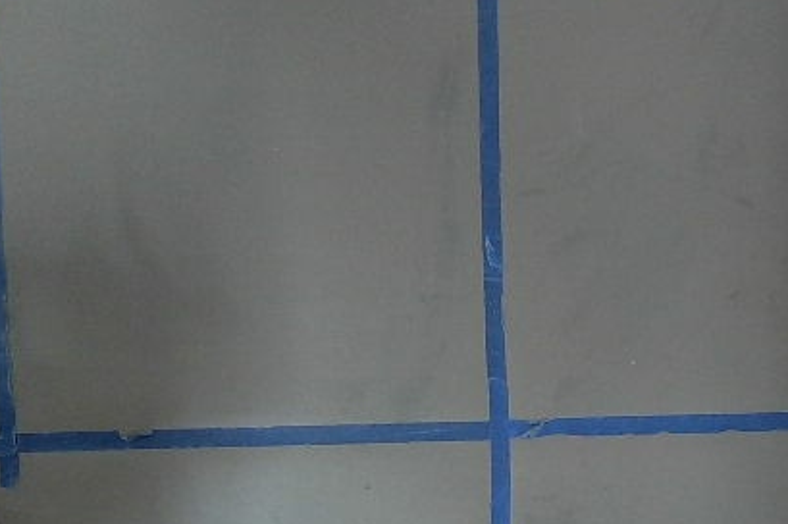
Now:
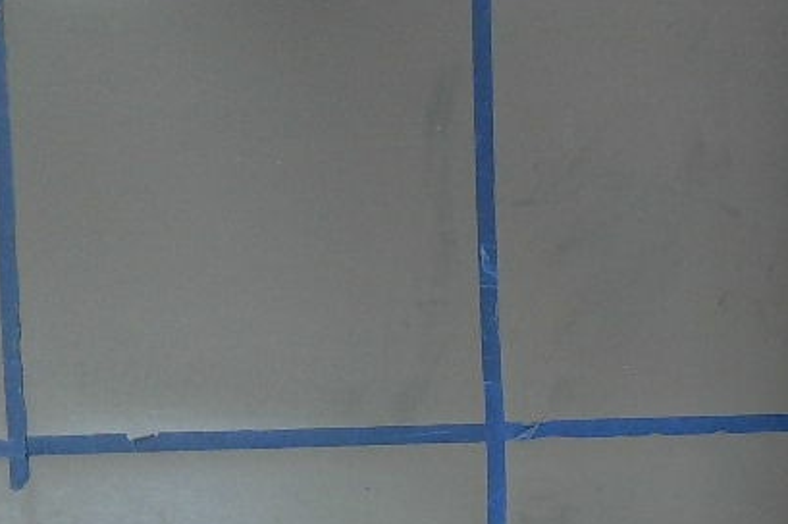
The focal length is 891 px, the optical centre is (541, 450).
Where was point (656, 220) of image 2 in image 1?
[666, 211]
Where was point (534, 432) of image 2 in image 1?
[539, 430]
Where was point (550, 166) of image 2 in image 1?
[557, 155]
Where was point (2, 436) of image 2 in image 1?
out of view
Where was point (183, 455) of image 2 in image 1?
[178, 453]
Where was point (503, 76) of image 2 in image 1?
[509, 60]
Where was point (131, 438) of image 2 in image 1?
[124, 435]
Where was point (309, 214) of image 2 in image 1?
[307, 204]
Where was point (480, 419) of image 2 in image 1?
[484, 416]
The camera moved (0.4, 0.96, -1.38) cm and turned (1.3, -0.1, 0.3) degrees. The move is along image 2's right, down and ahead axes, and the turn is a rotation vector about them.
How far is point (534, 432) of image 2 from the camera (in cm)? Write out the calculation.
Match in image 1: (539, 430)
Lens distortion: small
Without the rotation = (539, 430) rotated by (-1.3, 0.1, -0.3) degrees = (541, 450)
Shift in y = 450 - 432 = 18 px
Pixels from centre = 450 - 450 = 0 px
Depth = (focal length * move down - pixels from centre * move ahead) / shift = (891 * 0.96 - 0 * (-1.38)) / 18 = (855.36 - 0) / 18 = 855.36 / 18 = 47.5 cm
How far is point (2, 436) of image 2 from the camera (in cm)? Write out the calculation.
Match in image 1: out of view, so can't triangulate
Depth by eye ≈ 45.7 cm
